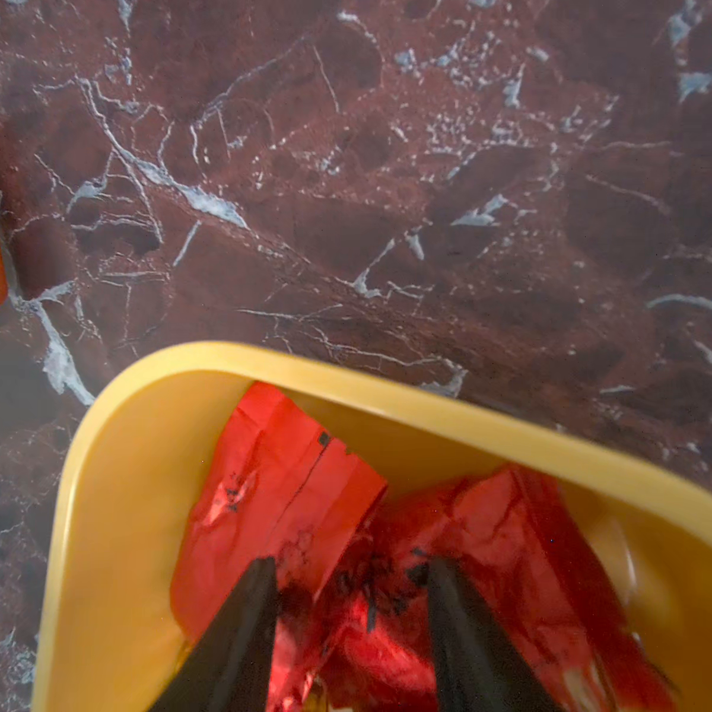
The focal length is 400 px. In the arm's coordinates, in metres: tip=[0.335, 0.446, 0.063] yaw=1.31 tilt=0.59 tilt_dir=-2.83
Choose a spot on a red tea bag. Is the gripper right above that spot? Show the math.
Red tea bag: at (500, 555)
Spot straight below the gripper: (356, 572)
Error right in the image ≈ 0.033 m
Error up in the image ≈ 0.004 m
Image right, in the arm's axes = (cos(yaw), sin(yaw)) = (cos(1.31), sin(1.31)) = (0.258, 0.966)
Image up, in the arm's axes = (-sin(yaw), cos(yaw)) = (-0.966, 0.258)
Move = error right × image right + error up × image up = 0.033 × (0.258, 0.966) + 0.004 × (-0.966, 0.258) = (0.005, 0.033) m
Target = tip + move = (0.335, 0.446) + (0.005, 0.033) = (0.340, 0.479) m
Length of the move = √(0.005² + 0.033²) = 0.033 m
Lined up (within 0.02 m)? 0.033 ≥ 0.02, so no
